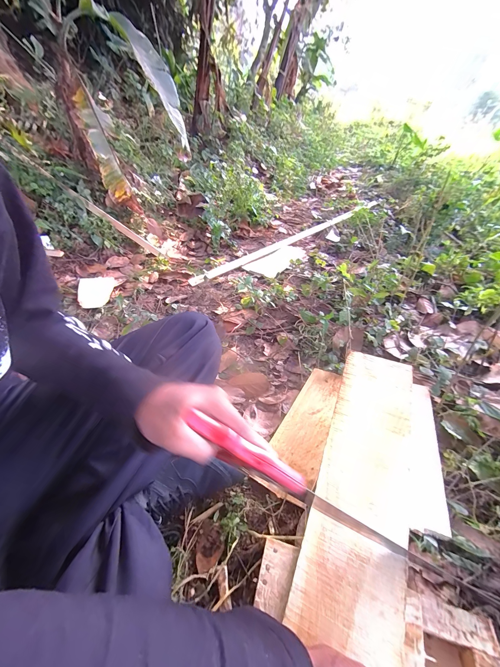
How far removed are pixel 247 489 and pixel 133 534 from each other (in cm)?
19.2

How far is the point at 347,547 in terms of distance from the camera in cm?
32.1

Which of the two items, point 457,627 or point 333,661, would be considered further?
point 457,627

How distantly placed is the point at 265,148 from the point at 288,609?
2969mm

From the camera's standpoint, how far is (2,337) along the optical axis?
0.265 metres

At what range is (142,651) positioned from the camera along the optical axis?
0.159m

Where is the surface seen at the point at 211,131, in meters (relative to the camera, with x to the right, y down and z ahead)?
(-0.311, -1.618, 2.029)

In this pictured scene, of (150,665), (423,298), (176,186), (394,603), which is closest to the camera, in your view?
(150,665)

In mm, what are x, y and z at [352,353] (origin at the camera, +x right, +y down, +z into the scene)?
(215, 41, 530)

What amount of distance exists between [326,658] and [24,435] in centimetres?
43.9

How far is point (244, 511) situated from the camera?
418mm

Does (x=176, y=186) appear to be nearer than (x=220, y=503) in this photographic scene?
No

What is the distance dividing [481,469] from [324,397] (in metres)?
0.283

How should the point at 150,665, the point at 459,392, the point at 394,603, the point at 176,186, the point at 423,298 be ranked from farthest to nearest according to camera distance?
the point at 176,186, the point at 423,298, the point at 459,392, the point at 394,603, the point at 150,665

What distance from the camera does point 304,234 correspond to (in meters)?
1.394

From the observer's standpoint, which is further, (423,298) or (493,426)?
(423,298)

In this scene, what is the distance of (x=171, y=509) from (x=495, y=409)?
64.9cm

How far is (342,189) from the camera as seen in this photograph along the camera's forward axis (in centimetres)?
204.5

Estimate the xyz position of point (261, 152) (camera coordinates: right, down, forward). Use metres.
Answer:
(0.110, -1.726, 2.413)

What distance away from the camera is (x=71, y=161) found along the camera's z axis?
1333mm

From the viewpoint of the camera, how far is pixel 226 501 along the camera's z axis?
0.445m

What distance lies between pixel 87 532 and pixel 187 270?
3.173 feet

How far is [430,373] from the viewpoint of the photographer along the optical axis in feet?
2.010
